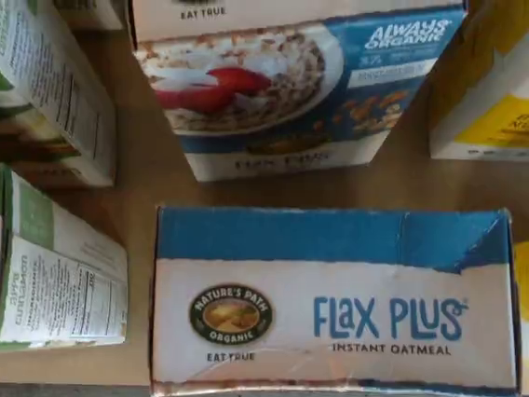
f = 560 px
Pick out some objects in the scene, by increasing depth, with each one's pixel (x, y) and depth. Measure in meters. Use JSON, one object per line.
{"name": "blue white oatmeal box", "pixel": [246, 88], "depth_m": 0.248}
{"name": "yellow white box", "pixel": [479, 104], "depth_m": 0.320}

